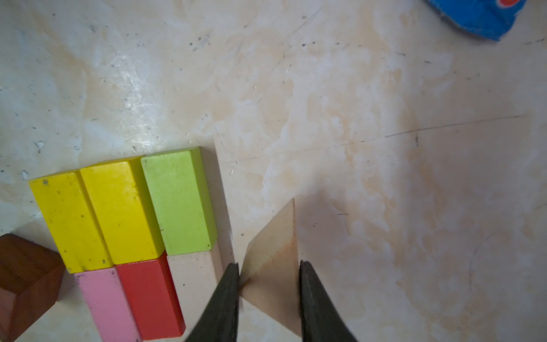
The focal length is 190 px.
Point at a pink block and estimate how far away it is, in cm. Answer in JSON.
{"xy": [99, 284], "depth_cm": 12.9}
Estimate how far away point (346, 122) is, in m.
0.121
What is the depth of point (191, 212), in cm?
11.8
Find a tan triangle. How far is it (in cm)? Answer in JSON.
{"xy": [268, 278], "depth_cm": 8.4}
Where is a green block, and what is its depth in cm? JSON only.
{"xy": [173, 169], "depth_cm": 11.1}
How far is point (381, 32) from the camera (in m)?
0.109
